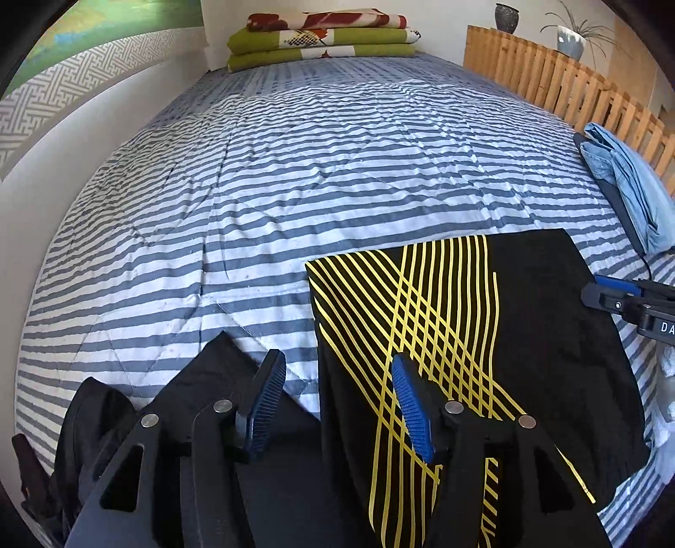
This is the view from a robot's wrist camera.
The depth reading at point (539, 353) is 15.0 cm.
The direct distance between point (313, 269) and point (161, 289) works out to 15.0 cm.
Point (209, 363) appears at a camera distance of 16.3 cm.
